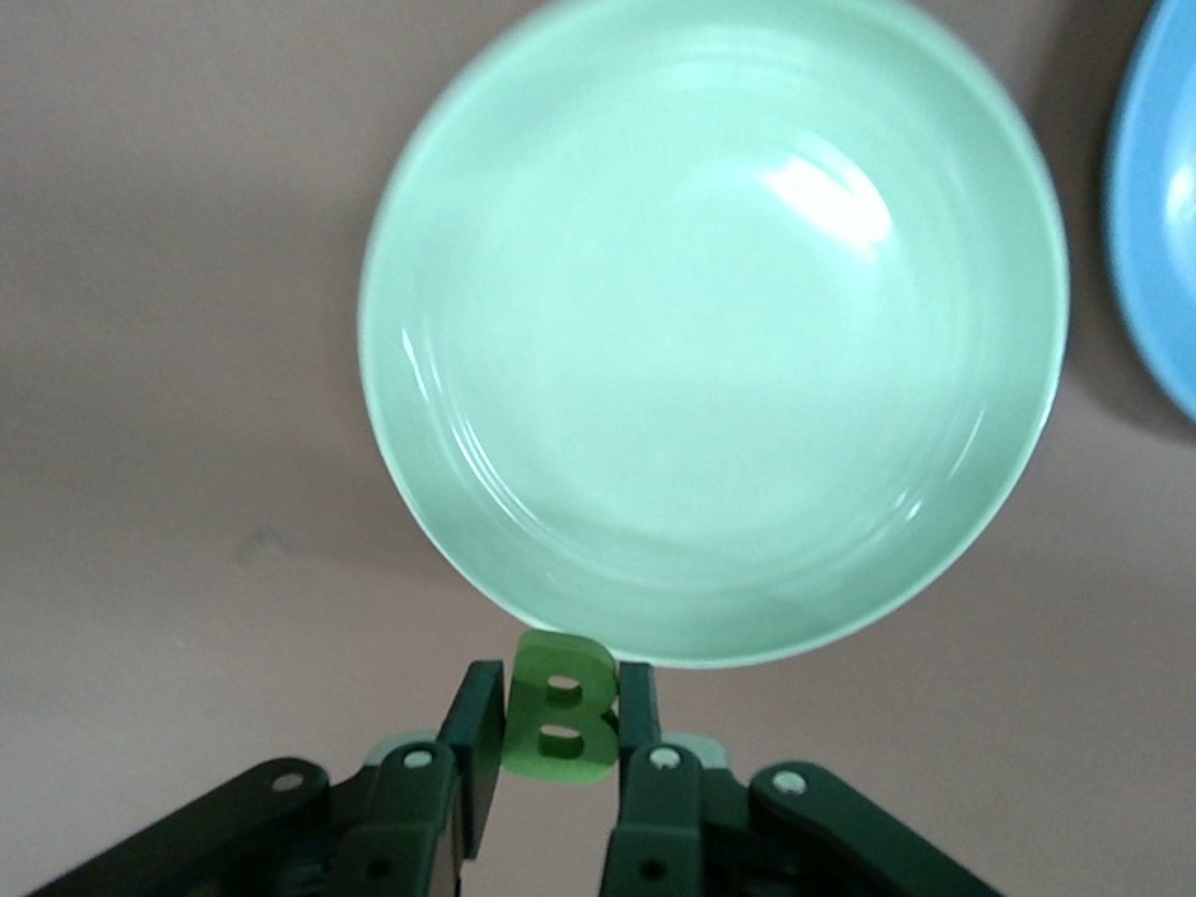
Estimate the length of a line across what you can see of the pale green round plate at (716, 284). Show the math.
Physical size ≈ 19.7 cm
Edge pixels: (361, 333), (1064, 333)
Size in the image = 1064 − 361 = 703 px
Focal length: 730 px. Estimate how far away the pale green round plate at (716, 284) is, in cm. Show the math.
Distance from the camera = focal length × physical size ÷ size in the image = 730 × 19.7 ÷ 703 = 20.5 cm
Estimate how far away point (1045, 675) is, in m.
0.272
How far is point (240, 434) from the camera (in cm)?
24.2
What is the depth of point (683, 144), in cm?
20.7
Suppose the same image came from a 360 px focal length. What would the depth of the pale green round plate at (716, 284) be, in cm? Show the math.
Distance from the camera = focal length × physical size ÷ size in the image = 360 × 19.7 ÷ 703 = 10.1 cm
